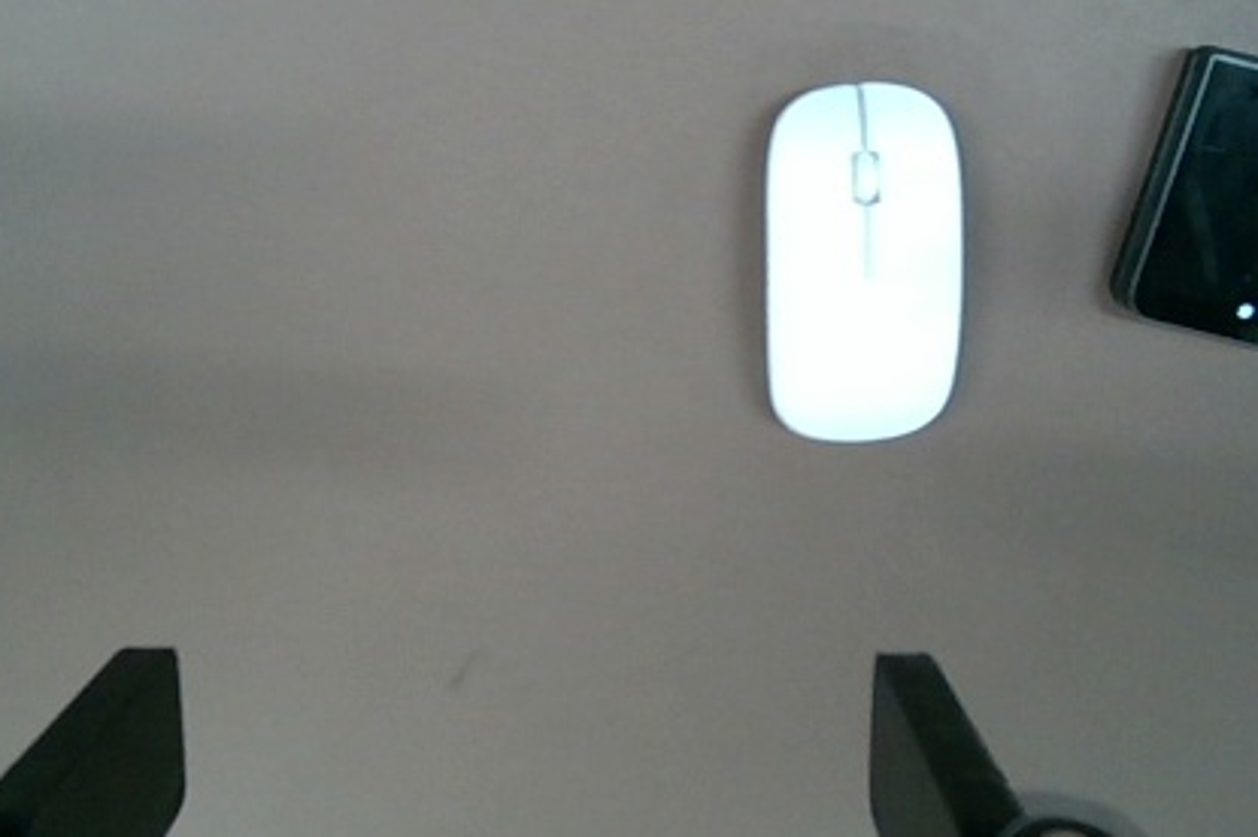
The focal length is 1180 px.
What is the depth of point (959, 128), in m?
0.361
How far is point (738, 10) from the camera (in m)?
0.356
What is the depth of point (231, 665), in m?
0.411
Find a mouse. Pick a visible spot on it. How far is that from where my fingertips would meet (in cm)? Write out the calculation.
Where the fingertips would meet: at (527, 718), depth ~ 16.4 cm
Mouse: at (865, 156), depth ~ 34.2 cm
Forward = object depth - fingertip depth = 34.2 - 16.4 = 17.8 cm
Right of the fingertips ~ 8.7 cm
Down from the fingertips ~ -9.6 cm
Distance = sqrt(forward**2 + right**2 + down**2) = sqrt(17.8**2 + 8.7**2 + (-9.6)**2) = 22.0 cm
